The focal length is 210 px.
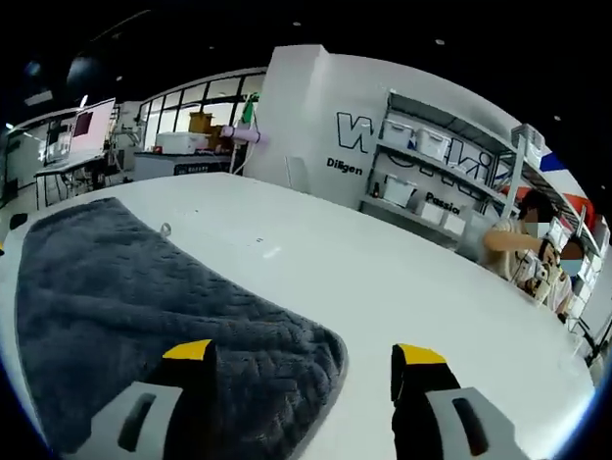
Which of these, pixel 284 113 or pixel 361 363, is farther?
pixel 284 113

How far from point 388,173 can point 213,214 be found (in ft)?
7.545

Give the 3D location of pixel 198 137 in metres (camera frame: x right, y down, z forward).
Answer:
(-1.244, -1.100, 2.013)

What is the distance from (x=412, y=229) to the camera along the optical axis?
2196mm

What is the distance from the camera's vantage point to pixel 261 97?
2406mm

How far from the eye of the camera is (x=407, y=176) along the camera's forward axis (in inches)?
88.29

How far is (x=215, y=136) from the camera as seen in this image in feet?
7.932

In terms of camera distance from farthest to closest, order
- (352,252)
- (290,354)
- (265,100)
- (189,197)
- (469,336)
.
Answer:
(265,100) > (189,197) > (352,252) > (469,336) > (290,354)

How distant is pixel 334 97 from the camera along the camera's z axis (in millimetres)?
2265

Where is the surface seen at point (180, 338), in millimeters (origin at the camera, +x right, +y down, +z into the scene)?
(-116, 98, 145)

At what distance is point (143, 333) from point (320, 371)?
0.566ft

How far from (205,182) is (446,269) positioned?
0.943m

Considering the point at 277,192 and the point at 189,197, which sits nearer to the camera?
the point at 189,197

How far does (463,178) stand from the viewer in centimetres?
144.9

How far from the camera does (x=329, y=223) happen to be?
0.623m

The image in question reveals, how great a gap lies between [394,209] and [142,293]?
1964 millimetres

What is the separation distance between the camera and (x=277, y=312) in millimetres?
221

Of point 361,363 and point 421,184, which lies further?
point 421,184

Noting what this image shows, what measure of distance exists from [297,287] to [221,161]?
2531mm

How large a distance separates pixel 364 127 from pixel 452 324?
2.519 m

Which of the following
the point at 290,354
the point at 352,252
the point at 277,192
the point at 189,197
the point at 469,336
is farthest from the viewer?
the point at 277,192

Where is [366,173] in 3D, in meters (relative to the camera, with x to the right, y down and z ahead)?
(0.742, -0.705, 2.403)

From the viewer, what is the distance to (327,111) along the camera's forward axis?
2.351m
